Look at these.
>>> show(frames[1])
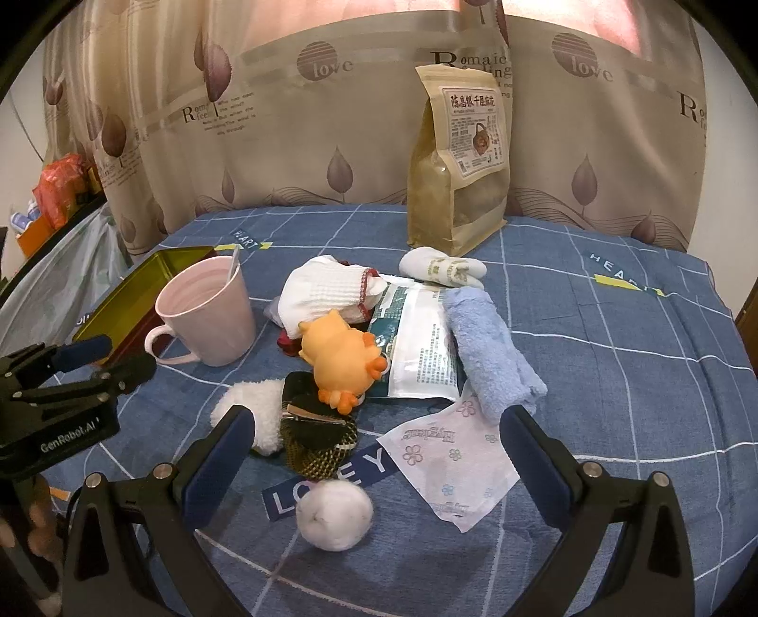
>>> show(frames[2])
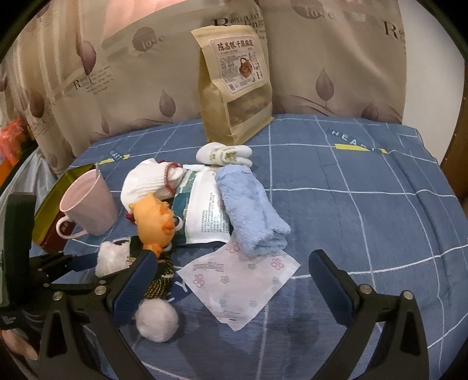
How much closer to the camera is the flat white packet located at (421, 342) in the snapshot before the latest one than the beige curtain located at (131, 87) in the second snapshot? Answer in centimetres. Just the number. 18.7
